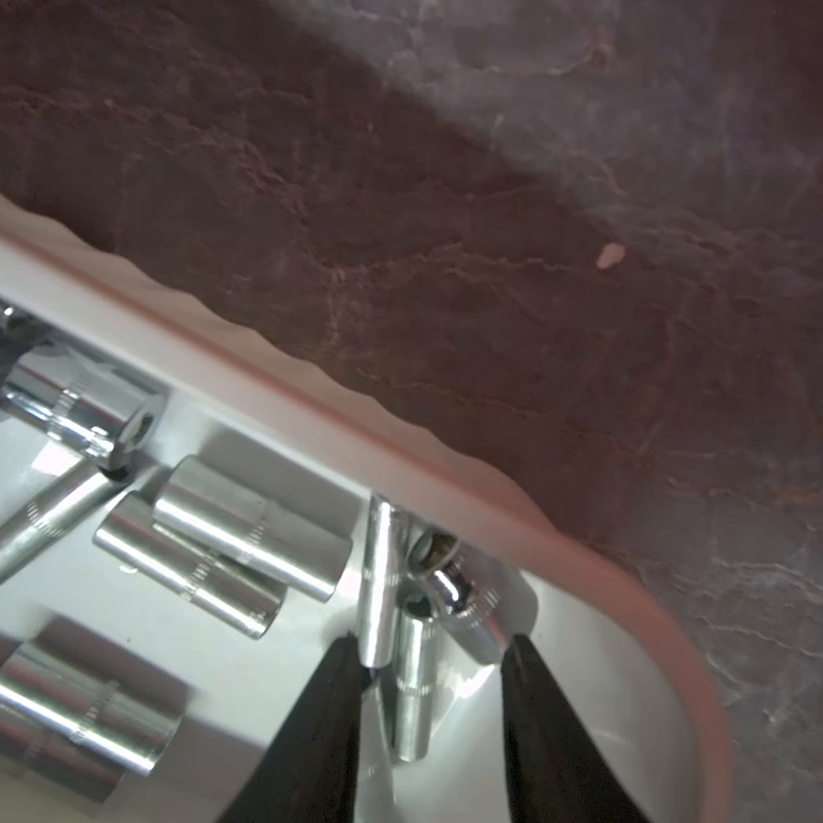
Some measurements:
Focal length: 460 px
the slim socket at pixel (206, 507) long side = 5.0 centimeters
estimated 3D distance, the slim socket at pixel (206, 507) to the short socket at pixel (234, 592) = 2.4 centimeters
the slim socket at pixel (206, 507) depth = 11.8 centimeters
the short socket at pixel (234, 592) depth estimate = 12.4 centimeters
